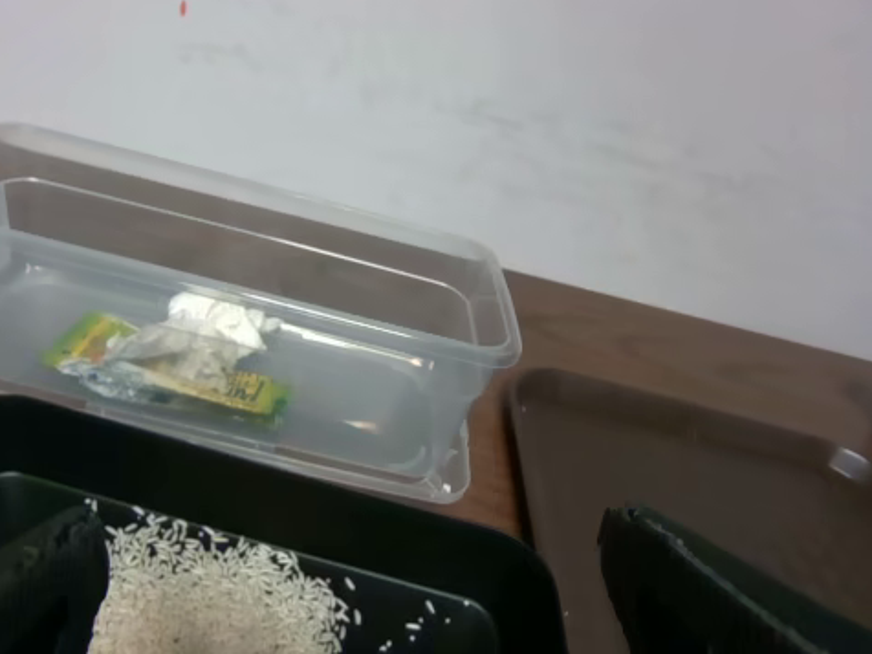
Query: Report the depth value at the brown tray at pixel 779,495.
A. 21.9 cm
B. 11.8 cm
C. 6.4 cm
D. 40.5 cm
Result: D
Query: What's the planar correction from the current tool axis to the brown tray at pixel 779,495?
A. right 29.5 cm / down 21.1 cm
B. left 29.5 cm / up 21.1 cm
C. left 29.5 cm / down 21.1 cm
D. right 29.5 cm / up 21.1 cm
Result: A
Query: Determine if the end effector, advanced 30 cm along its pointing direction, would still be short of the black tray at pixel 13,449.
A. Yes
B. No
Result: B
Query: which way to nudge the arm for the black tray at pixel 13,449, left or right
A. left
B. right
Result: A
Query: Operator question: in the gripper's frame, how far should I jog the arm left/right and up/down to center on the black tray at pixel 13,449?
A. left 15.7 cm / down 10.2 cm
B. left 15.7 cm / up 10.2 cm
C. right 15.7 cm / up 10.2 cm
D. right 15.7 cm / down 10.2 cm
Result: A
